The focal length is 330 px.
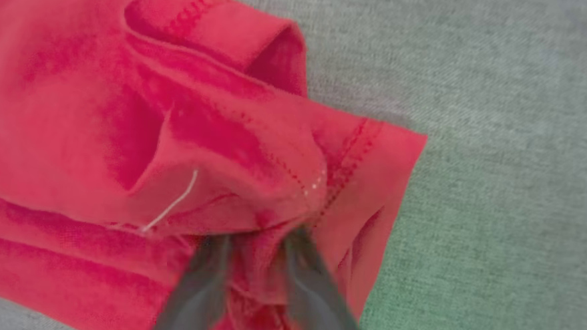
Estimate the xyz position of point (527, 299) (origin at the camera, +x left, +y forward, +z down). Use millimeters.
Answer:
(-73, 110, 42)

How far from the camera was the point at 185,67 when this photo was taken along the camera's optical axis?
86 millimetres

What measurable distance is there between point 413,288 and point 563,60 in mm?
84

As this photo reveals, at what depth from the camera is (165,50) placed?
8.7 centimetres

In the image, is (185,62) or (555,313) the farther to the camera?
(555,313)

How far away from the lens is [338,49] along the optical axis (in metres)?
0.107

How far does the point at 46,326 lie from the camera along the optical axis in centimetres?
12.8

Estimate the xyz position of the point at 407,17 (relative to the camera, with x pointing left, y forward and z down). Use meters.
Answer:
(-0.035, 0.107, -0.046)

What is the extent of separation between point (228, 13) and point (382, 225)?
76 millimetres

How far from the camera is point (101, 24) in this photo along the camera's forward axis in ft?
0.295

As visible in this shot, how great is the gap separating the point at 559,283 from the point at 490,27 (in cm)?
8.2

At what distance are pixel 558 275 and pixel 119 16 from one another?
155mm

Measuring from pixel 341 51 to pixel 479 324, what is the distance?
9.8cm

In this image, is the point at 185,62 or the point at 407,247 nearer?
the point at 185,62

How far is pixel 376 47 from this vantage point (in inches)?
4.23

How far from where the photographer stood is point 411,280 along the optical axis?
4.36 inches

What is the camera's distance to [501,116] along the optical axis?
0.353 feet

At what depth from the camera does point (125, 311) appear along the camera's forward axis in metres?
0.112

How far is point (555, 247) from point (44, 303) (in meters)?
0.181

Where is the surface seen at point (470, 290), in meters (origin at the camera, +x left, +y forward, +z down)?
(-0.056, 0.111, 0.040)
